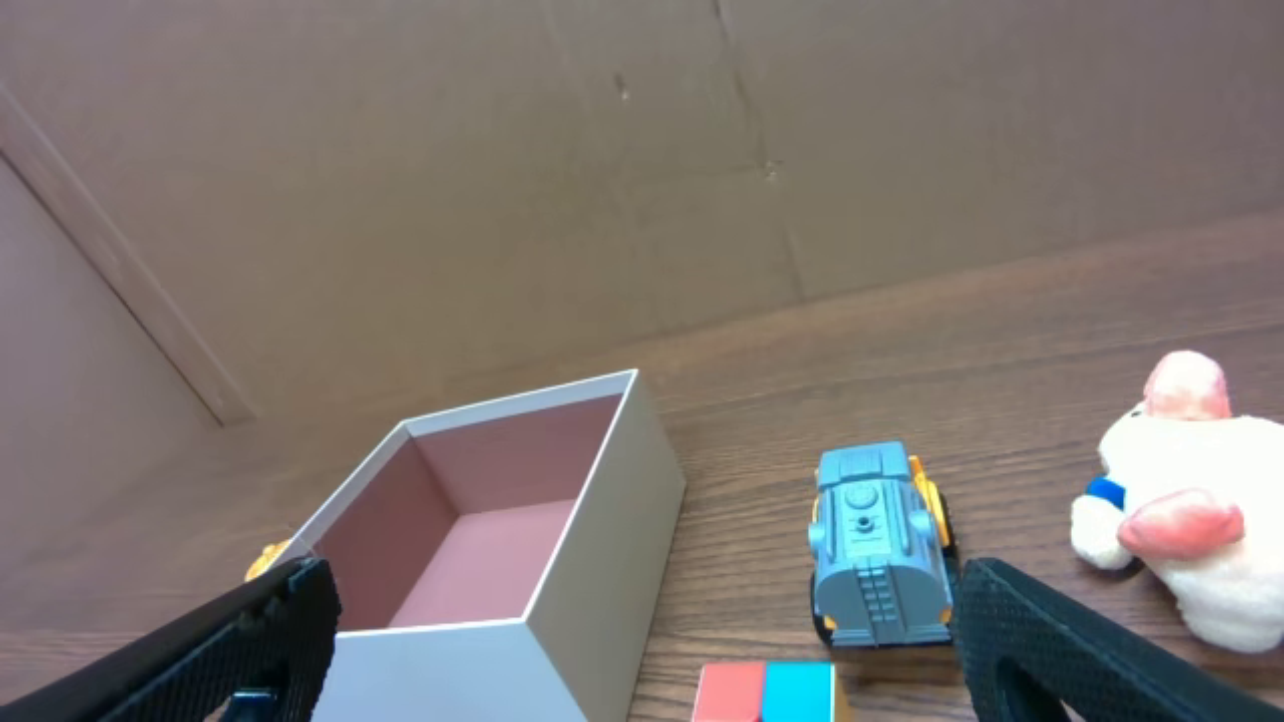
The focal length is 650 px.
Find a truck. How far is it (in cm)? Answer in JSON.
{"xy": [879, 546], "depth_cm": 24.3}
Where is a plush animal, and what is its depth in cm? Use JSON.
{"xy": [1176, 500], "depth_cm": 22.1}
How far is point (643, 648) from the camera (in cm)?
32.6
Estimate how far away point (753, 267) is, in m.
0.615
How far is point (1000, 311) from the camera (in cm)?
48.2
